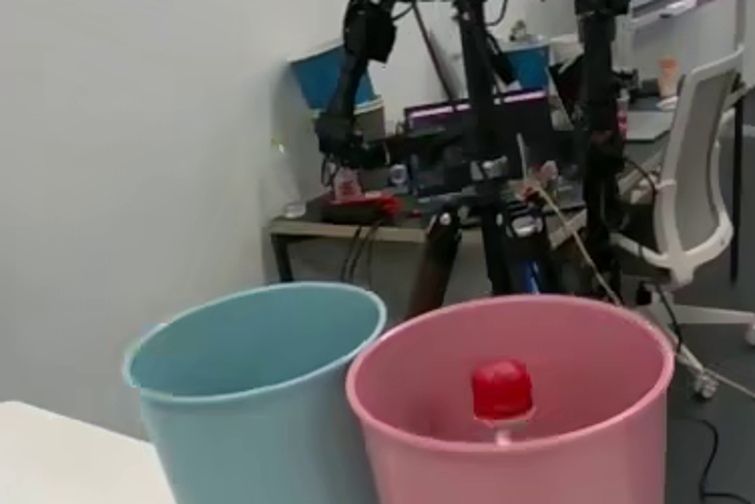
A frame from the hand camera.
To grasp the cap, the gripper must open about 0.030 m.
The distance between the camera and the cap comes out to 0.409 m.
